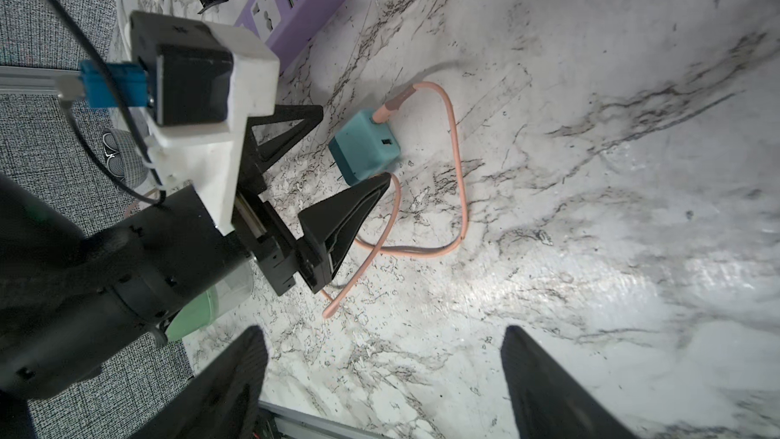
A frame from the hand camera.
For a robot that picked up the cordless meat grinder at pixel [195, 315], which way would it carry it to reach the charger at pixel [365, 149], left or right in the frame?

right

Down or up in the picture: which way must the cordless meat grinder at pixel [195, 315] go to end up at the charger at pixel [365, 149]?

up

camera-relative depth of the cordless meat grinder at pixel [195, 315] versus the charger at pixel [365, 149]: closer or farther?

farther

